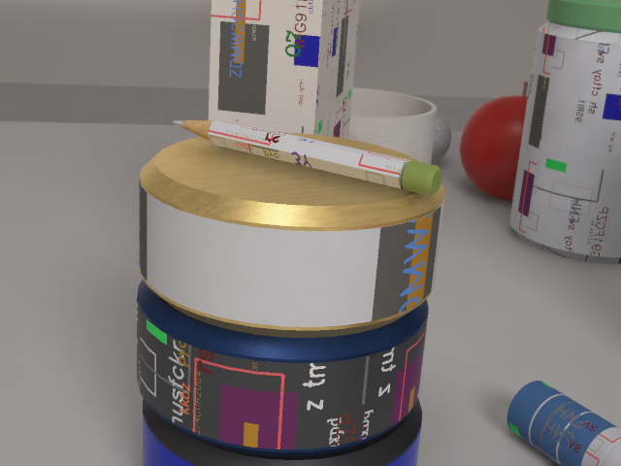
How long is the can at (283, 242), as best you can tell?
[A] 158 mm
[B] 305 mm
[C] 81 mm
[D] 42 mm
C
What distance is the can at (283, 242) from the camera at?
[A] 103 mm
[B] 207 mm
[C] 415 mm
B
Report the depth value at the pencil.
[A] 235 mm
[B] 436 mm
A
